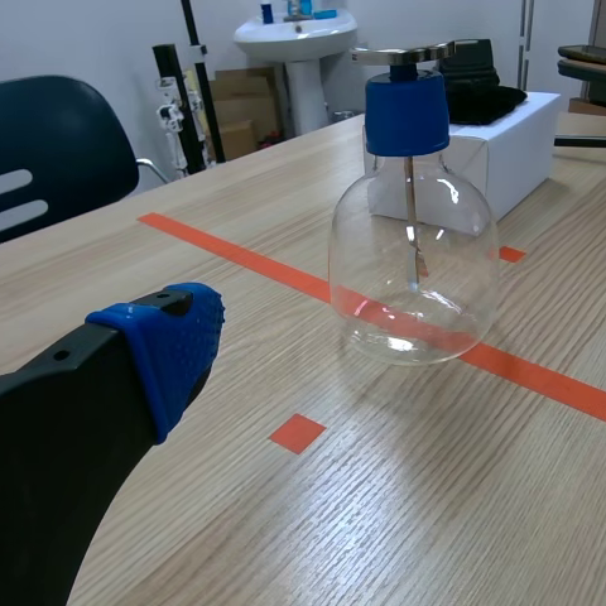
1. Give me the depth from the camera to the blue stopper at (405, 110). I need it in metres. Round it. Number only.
0.22
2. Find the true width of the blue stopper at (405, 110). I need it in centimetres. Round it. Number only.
4
